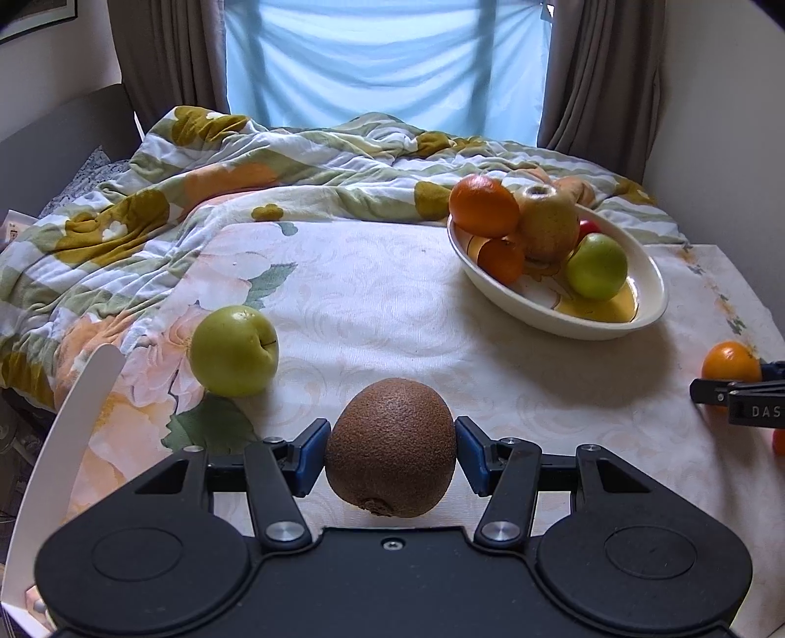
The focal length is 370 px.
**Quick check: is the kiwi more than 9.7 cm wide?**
No

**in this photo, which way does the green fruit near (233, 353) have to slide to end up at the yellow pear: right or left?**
Right

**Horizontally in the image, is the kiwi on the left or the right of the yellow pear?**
Left

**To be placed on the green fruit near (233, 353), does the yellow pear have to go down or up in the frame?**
Down

